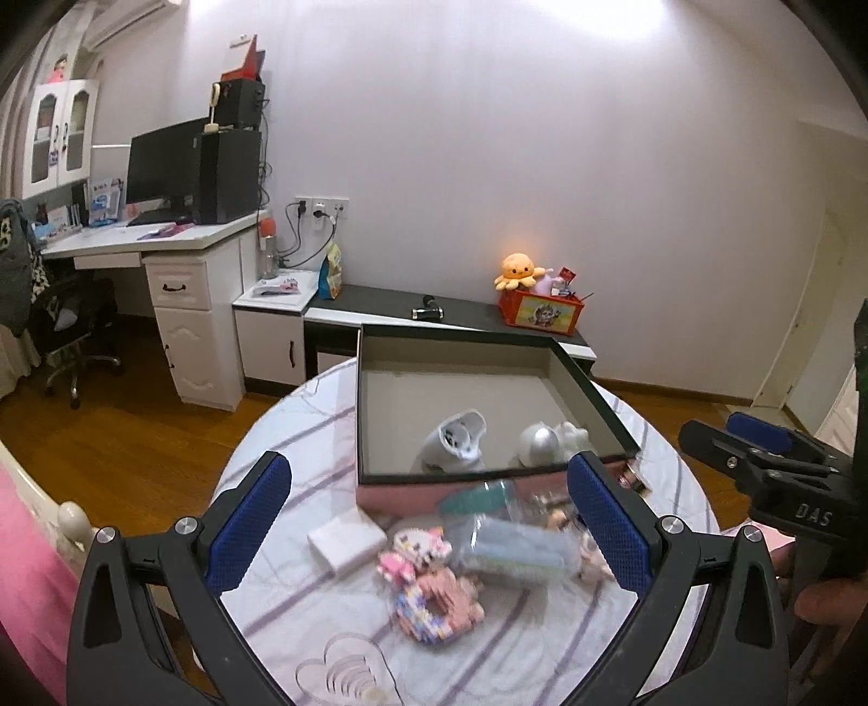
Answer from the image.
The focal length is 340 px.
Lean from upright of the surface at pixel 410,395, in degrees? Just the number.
90
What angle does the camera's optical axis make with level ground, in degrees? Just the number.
31
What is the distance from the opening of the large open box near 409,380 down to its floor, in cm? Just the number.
5.0
